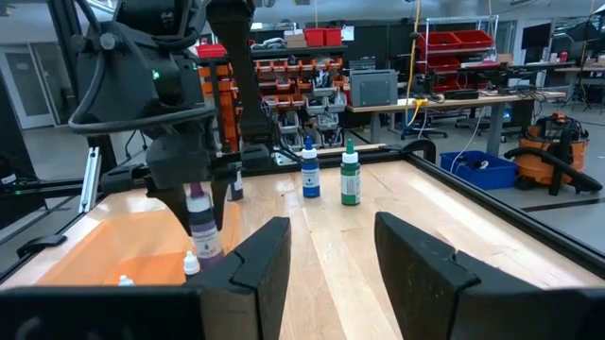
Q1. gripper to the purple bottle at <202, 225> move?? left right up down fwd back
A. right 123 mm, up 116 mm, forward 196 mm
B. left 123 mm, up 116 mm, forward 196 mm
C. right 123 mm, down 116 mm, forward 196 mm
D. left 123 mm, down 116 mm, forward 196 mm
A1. D

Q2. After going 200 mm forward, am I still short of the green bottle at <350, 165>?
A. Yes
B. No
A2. A

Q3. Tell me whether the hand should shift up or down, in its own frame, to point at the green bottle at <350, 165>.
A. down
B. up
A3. A

